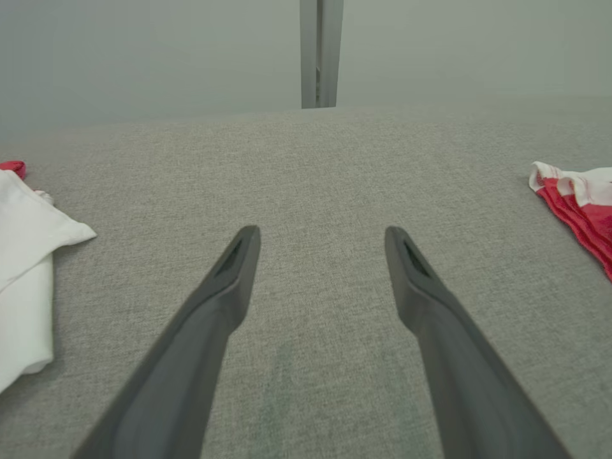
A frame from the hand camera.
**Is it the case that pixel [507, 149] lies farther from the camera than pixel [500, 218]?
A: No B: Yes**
B

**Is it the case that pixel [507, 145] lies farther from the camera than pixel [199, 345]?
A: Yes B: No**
A

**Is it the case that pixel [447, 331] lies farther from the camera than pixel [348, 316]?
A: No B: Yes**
A

